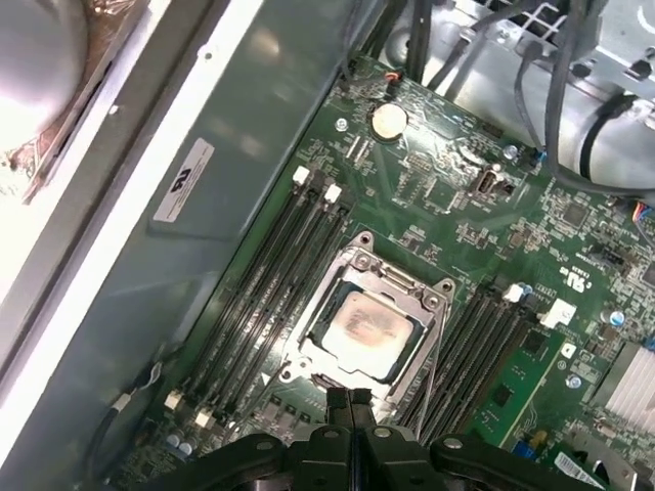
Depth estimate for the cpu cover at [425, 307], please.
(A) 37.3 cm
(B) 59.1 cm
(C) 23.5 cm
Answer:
(C) 23.5 cm
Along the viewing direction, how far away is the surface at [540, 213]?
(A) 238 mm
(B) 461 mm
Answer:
(A) 238 mm
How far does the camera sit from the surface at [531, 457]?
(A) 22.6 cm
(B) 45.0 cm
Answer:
(A) 22.6 cm
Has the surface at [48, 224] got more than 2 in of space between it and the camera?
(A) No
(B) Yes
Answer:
(B) Yes
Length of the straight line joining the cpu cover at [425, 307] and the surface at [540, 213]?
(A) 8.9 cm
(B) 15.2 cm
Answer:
(A) 8.9 cm
